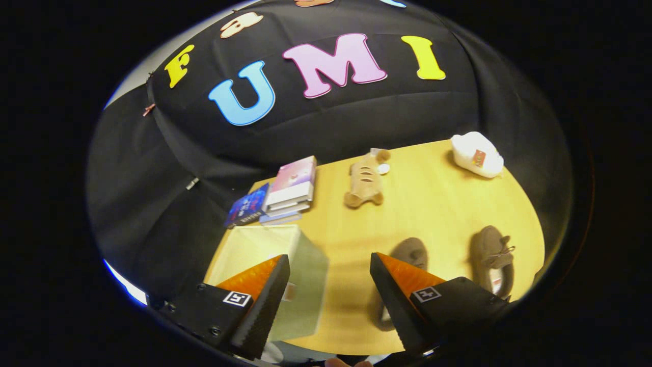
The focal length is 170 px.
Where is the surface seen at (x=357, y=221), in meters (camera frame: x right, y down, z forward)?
(0.077, 0.101, 0.457)

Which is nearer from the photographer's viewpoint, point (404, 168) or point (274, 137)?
point (404, 168)

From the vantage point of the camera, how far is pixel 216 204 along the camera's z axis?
92.6cm

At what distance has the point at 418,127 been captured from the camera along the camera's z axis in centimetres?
65.6

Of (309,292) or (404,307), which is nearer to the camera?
(404,307)

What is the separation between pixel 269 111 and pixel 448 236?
840mm

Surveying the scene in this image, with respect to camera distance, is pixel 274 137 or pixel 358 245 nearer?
pixel 358 245

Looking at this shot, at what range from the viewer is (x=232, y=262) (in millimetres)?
313

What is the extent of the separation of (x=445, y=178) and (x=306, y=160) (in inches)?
20.44

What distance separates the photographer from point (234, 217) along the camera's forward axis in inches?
24.49

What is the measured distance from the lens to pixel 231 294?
6.2 cm

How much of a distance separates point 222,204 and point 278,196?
710mm

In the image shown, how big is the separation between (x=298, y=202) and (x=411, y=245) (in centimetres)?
34.6

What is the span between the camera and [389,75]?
1.640 feet

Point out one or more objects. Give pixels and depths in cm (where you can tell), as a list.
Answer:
- tan plush toy animal (366, 178): 48.7 cm
- pale green fabric storage box (300, 275): 25.3 cm
- light wooden table (438, 203): 39.5 cm
- dark blue book (248, 206): 61.2 cm
- white plush toy (477, 154)

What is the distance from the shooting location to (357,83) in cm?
54.3

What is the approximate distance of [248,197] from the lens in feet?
2.24

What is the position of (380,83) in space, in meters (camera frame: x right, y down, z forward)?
(0.205, -0.504, 0.532)
